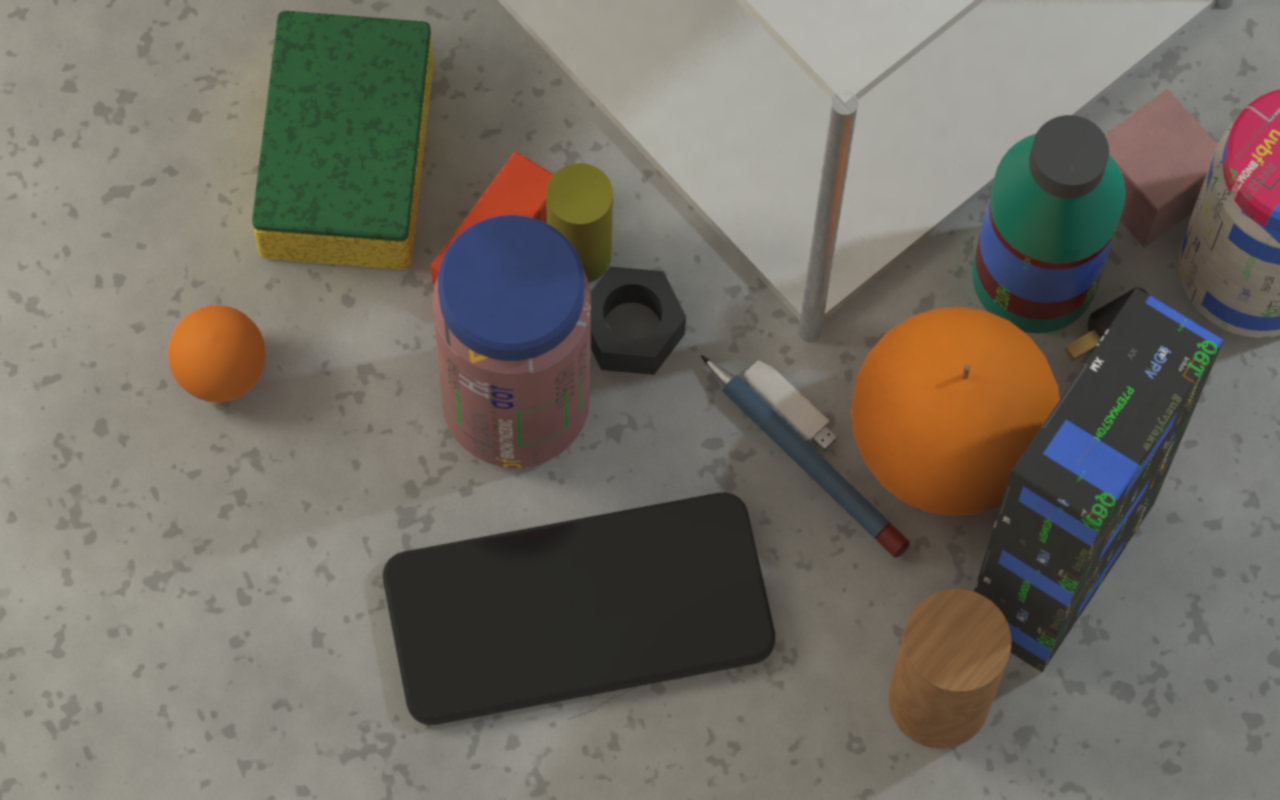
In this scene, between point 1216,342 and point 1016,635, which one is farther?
point 1016,635

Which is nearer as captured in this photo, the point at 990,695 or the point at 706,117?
the point at 990,695

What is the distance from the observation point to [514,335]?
1452 mm

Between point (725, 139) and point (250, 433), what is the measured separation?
9.30 inches

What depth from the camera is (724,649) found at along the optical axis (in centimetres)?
153.8

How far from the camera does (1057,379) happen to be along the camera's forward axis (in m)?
1.59

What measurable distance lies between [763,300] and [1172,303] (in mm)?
171

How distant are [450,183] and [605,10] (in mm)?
102

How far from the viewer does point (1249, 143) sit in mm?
1500

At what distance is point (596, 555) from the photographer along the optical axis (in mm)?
1551

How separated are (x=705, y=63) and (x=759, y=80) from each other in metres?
0.02

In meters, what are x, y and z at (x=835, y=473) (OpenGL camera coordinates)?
(0.080, -0.030, -1.565)

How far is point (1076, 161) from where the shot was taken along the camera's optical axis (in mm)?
1489

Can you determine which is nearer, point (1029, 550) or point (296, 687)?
point (1029, 550)

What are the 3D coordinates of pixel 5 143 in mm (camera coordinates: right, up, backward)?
(-269, 109, -1622)

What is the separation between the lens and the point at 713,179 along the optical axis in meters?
1.61

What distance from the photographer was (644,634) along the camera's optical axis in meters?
1.54
